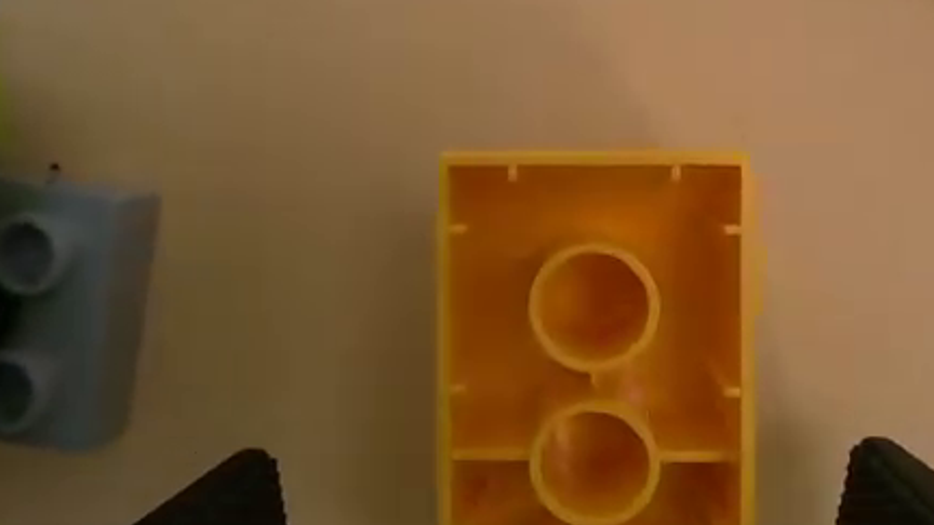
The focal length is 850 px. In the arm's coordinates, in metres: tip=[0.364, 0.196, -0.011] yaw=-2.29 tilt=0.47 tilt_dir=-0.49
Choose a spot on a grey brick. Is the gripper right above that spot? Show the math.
Grey brick: pixel (83, 305)
Spot straight below the gripper: (565, 491)
Gap right in the picture: about -0.060 m
Gap up in the picture: about 0.020 m
Picture right, in the arm's axes = (cos(yaw), sin(yaw)) = (cos(-2.29), sin(-2.29)) = (-0.659, -0.752)
Picture up, in the arm's axes = (-sin(yaw), cos(yaw)) = (0.752, -0.659)
Move = gap right * picture right + gap up * picture up = -0.060 * (-0.659, -0.752) + 0.020 * (0.752, -0.659) = (0.055, 0.032) m
Target = tip + move = (0.364, 0.196) + (0.055, 0.032) = (0.419, 0.228) m
Distance to move = sqrt(0.055^2 + 0.032^2) = 0.064 m
Lined up (within 0.02 m)? 0.064 >= 0.02, so no
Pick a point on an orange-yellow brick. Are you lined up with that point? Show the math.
Orange-yellow brick: pixel (595, 305)
Spot straight below the gripper: (565, 491)
Gap right in the picture: about 0.004 m
Gap up in the picture: about 0.022 m
Picture right, in the arm's axes = (cos(yaw), sin(yaw)) = (cos(-2.29), sin(-2.29)) = (-0.659, -0.752)
Picture up, in the arm's axes = (-sin(yaw), cos(yaw)) = (0.752, -0.659)
Move = gap right * picture right + gap up * picture up = 0.004 * (-0.659, -0.752) + 0.022 * (0.752, -0.659) = (0.014, -0.018) m
Target = tip + move = (0.364, 0.196) + (0.014, -0.018) = (0.378, 0.178) m
Distance to move = sqrt(0.014^2 + (-0.018)^2) = 0.023 m
Lined up (within 0.02 m)? 0.023 >= 0.02, so no
